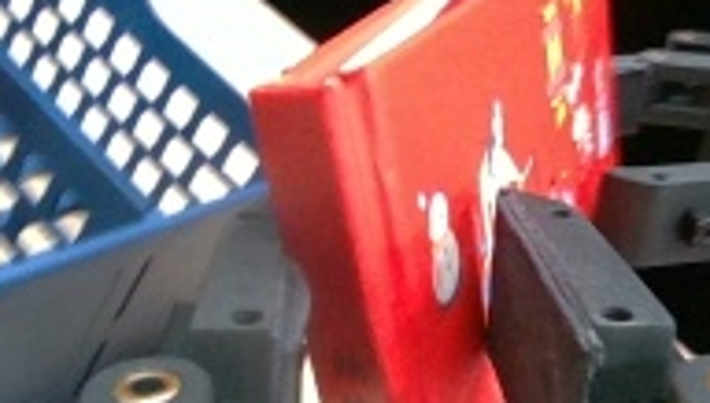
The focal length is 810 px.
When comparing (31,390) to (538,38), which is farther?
(31,390)

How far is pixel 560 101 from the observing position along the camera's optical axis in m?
0.183

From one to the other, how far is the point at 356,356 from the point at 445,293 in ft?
0.050

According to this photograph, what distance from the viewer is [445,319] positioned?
99mm

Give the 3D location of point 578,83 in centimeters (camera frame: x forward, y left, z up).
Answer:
(20.1, -5.5, 2.9)

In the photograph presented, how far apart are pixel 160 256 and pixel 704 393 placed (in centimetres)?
17.6

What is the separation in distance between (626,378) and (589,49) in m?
0.154

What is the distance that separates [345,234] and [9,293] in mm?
120

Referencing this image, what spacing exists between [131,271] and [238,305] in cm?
14.4

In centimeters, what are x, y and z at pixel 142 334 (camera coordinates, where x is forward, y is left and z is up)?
(25.7, 6.9, -4.3)

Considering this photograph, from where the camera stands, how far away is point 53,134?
0.740 ft

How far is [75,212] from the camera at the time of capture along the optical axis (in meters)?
0.237

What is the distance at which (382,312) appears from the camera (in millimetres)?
87

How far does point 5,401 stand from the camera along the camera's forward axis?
213 mm

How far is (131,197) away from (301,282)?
0.139m

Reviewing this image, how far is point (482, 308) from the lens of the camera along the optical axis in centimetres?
11.8

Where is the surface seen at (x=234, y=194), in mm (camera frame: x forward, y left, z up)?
(240, 36, 2)

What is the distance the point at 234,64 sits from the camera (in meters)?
0.518

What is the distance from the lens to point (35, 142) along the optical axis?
0.755 ft
